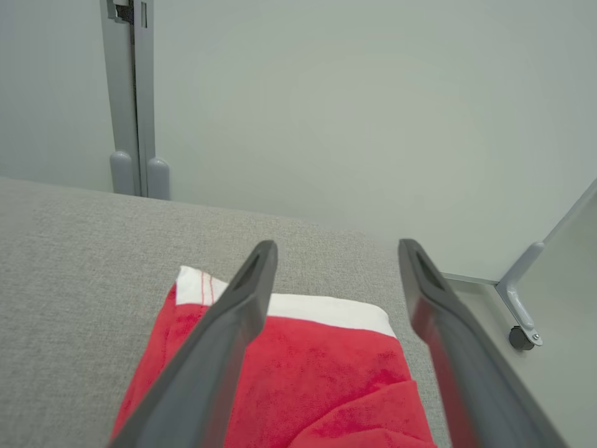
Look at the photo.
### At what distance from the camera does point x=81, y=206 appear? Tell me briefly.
Approximately 30.3 cm.

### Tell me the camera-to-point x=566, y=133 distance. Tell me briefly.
63.5 cm, roughly.

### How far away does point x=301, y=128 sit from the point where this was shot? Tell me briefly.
Roughly 60.5 cm.

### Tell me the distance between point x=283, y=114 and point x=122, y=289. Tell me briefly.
About 44.8 cm apart.

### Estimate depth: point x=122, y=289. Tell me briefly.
About 23.3 cm from the camera.

